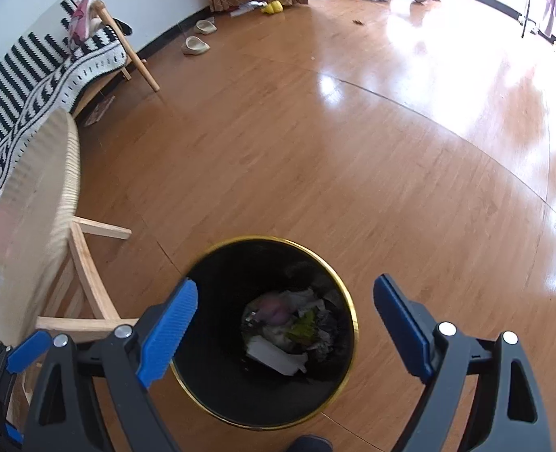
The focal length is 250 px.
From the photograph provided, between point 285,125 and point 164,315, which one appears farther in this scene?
point 285,125

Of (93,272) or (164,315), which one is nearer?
(164,315)

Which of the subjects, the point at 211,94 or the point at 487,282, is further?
the point at 211,94

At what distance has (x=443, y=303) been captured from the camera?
430 mm

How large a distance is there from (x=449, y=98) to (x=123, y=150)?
132.7 cm

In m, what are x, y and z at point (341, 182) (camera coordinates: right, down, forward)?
(0.158, -0.107, 0.597)

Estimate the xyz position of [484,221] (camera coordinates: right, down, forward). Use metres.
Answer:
(0.519, -0.005, 0.460)

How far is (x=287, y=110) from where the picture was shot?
74.2cm

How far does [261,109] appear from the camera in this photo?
30.42 inches

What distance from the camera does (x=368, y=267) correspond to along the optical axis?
506 mm

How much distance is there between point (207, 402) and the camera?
0.248 metres

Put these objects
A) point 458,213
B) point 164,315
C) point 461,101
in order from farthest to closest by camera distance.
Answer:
point 461,101, point 458,213, point 164,315

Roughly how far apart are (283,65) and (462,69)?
2.571ft

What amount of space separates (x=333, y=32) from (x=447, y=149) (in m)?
0.837

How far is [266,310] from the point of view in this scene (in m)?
0.466

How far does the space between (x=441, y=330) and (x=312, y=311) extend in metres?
0.396

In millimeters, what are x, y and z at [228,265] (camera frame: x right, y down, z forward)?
(-73, 59, 361)

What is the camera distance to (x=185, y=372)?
0.274m

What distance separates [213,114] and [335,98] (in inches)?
17.34

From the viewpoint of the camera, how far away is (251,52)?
974 mm

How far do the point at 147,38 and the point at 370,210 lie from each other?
1994 mm

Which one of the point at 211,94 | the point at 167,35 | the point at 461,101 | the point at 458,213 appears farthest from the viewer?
the point at 167,35

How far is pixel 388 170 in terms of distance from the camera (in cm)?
57.8
